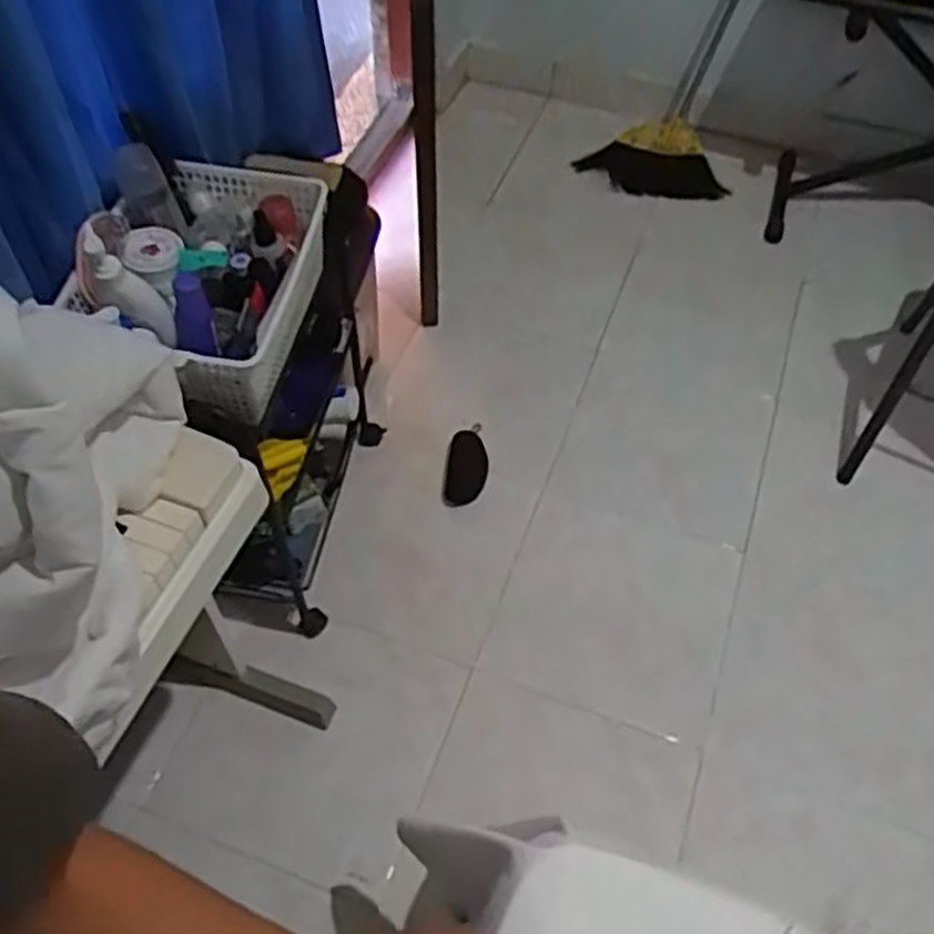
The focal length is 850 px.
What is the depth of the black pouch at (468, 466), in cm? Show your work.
Edges: (475, 424), (464, 506)
True size ≈ 15.9 cm
Size in the image = √((475 − 464)² + (506 − 424)²) = 83 px
Distance from the camera = focal length × true size ÷ size in the image = 850 × 15.9 ÷ 83 = 162.8 cm
